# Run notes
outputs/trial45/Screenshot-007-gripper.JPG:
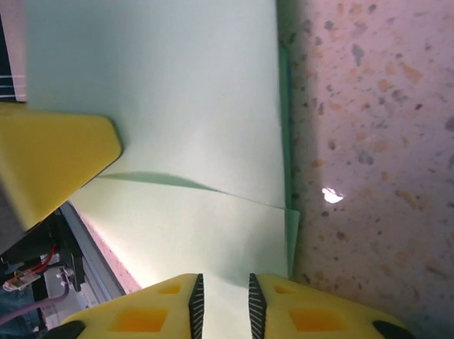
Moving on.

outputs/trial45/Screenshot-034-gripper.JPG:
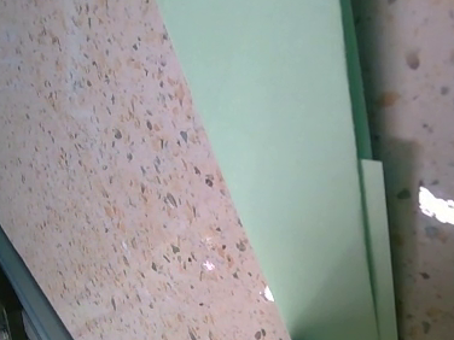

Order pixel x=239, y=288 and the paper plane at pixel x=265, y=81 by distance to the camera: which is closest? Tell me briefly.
Going with the paper plane at pixel x=265, y=81.
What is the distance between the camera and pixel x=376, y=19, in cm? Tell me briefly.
Pixel x=376, y=19 sits about 6.4 centimetres away.
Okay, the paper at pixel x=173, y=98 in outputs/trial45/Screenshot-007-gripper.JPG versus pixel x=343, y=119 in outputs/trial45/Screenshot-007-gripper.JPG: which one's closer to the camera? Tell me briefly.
Pixel x=343, y=119 in outputs/trial45/Screenshot-007-gripper.JPG is closest.
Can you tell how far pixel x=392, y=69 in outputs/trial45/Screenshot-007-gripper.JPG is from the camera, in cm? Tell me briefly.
About 6.4 centimetres from the camera.
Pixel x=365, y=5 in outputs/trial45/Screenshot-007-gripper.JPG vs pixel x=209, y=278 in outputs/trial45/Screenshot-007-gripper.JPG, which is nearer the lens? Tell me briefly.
That's pixel x=365, y=5 in outputs/trial45/Screenshot-007-gripper.JPG.
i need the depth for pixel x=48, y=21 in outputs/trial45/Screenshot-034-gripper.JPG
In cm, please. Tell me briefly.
Looks like 16.9 centimetres.
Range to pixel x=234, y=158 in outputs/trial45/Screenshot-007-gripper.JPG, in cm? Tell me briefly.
Estimated at 9.6 centimetres.
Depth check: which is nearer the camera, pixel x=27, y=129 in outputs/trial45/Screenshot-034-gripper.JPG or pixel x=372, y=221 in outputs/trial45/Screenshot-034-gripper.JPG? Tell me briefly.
Pixel x=372, y=221 in outputs/trial45/Screenshot-034-gripper.JPG is nearer the lens.
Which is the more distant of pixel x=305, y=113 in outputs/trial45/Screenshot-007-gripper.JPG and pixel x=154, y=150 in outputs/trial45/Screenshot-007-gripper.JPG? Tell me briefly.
Pixel x=154, y=150 in outputs/trial45/Screenshot-007-gripper.JPG, I'd say.
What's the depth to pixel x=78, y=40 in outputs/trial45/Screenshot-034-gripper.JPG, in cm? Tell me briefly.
15.1 centimetres from the camera.
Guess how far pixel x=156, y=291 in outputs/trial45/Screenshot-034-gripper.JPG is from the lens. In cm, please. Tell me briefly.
Depth: 14.8 centimetres.
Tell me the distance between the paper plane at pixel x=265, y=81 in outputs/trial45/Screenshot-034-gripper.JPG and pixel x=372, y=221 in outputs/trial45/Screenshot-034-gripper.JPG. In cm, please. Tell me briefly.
Around 3.0 centimetres.
